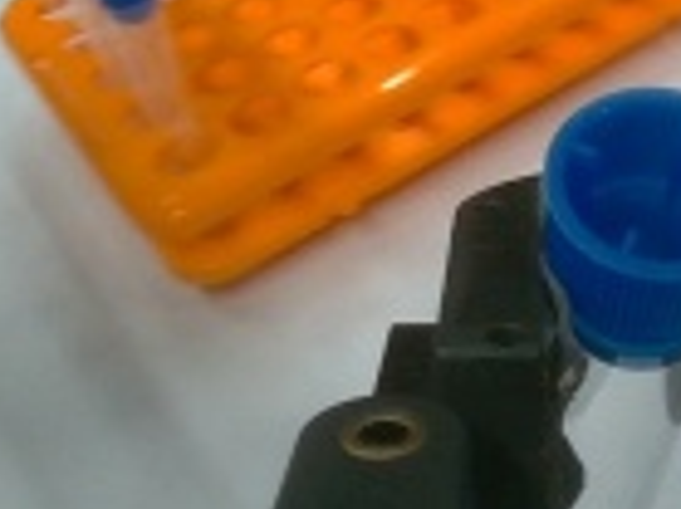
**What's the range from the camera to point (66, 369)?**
About 32.3 cm.

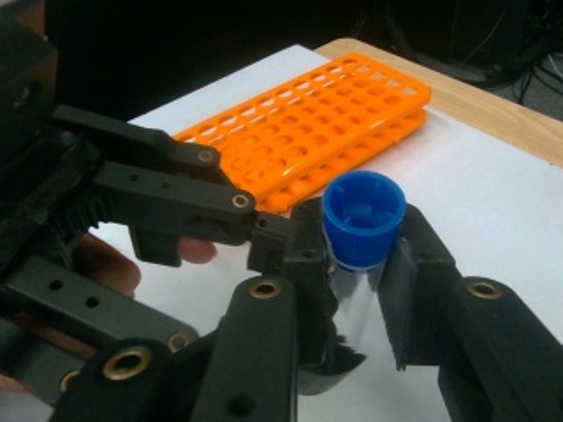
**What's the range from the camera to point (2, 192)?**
About 11.2 cm.

